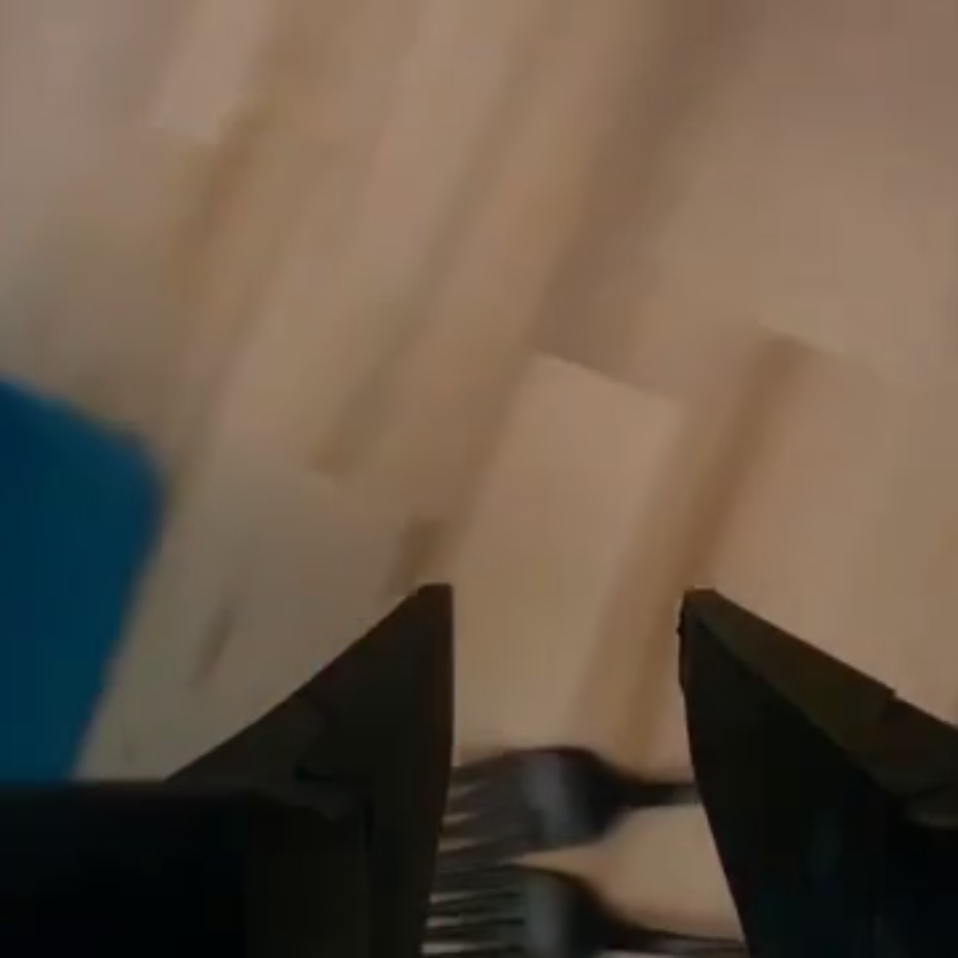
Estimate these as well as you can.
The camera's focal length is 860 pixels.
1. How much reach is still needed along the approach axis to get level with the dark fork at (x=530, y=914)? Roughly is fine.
68 millimeters
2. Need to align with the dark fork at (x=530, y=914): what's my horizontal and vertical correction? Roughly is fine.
left 5 millimeters and down 118 millimeters
